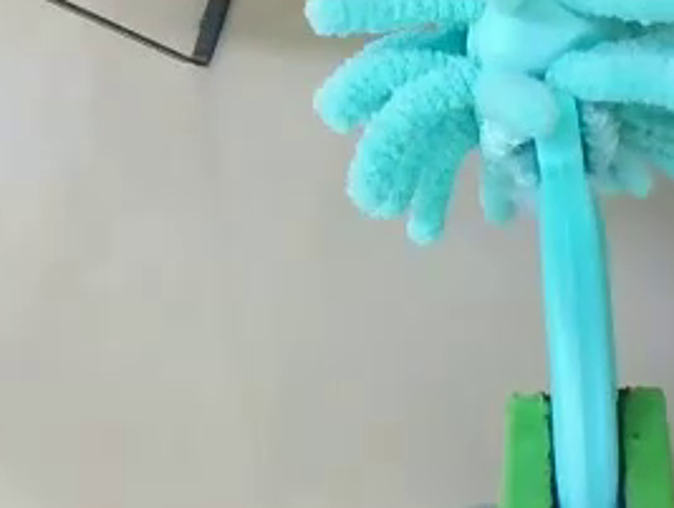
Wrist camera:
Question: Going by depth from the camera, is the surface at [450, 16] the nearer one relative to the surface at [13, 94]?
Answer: Yes

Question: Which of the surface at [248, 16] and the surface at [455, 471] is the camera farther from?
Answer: surface at [248, 16]

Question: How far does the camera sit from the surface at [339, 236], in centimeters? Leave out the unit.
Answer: 38.5

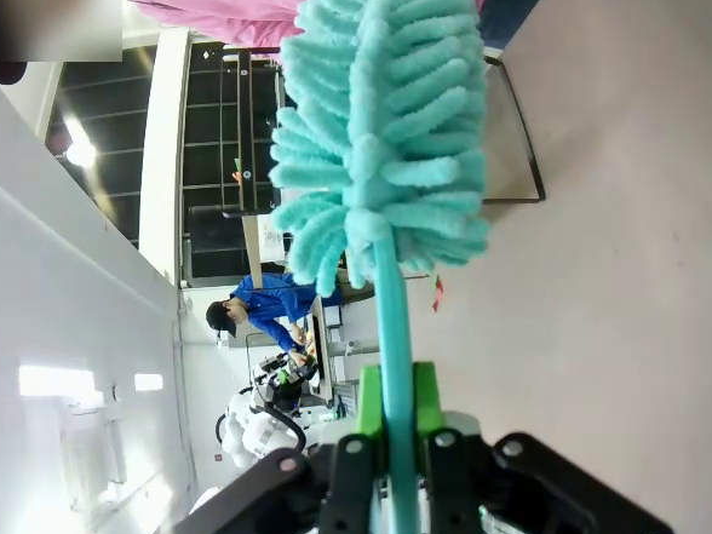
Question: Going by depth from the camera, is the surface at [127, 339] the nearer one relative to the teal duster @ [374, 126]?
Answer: No

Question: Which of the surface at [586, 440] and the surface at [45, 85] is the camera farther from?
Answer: surface at [45, 85]

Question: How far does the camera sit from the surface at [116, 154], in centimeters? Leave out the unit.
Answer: 554.2

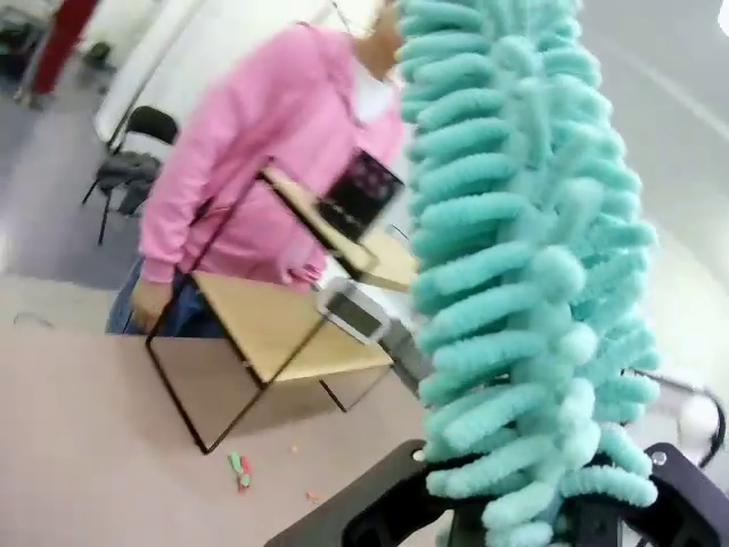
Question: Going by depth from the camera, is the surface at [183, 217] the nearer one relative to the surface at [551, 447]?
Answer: No

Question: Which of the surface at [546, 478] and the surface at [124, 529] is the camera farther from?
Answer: surface at [124, 529]

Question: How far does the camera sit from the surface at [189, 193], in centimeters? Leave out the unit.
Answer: 63.4

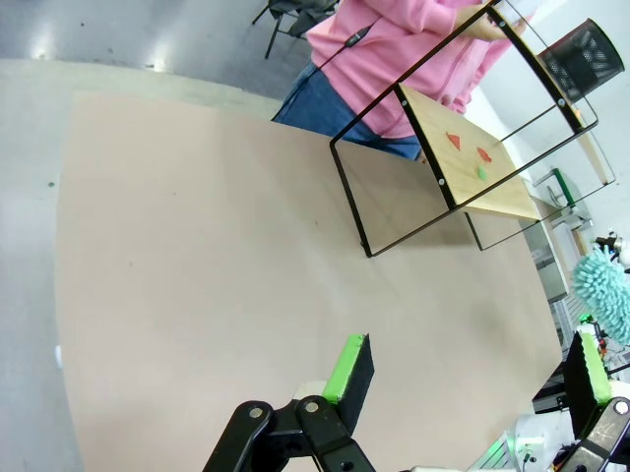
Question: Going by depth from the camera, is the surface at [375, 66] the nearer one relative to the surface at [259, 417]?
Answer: No

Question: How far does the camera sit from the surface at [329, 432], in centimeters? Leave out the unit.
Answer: 8.6

